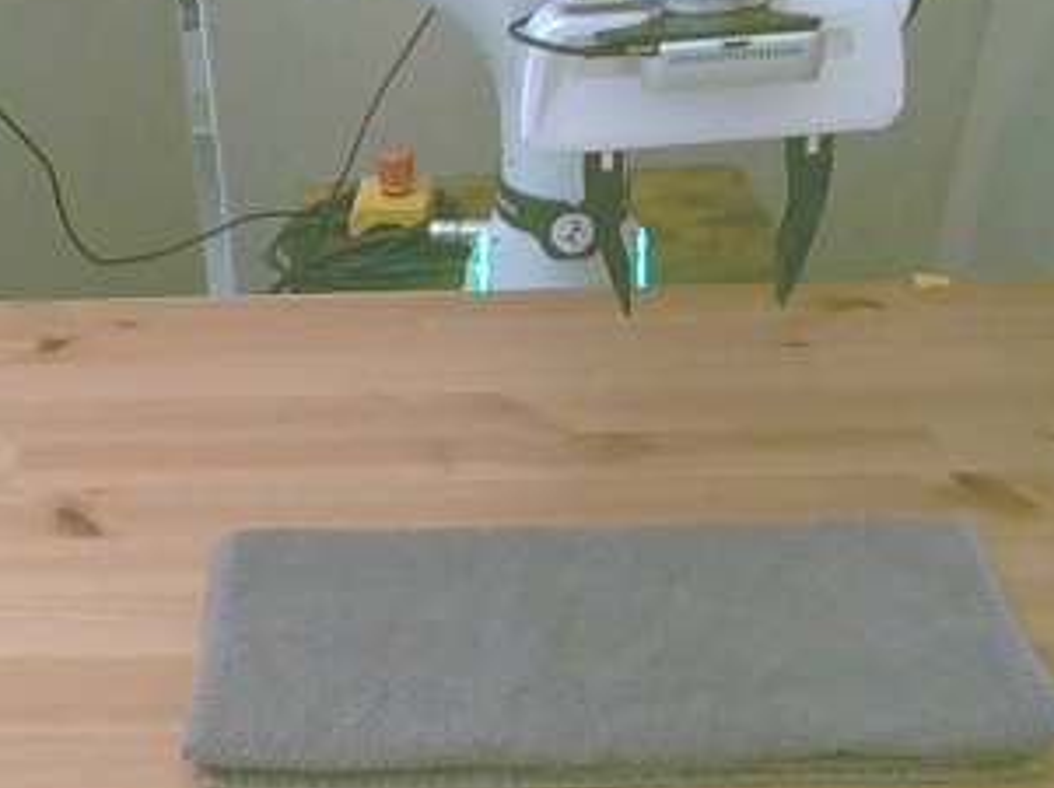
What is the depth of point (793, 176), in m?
0.73
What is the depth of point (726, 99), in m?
0.70
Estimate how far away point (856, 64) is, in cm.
69.3
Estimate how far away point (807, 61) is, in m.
0.69
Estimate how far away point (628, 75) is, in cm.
70.0
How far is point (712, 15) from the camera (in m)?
0.67
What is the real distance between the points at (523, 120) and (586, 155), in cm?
4.2
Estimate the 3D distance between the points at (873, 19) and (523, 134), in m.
0.18
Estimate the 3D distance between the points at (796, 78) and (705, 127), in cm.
5.1
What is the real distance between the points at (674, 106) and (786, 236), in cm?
10.1
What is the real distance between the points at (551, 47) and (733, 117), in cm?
10.4
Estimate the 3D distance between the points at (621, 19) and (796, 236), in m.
0.16
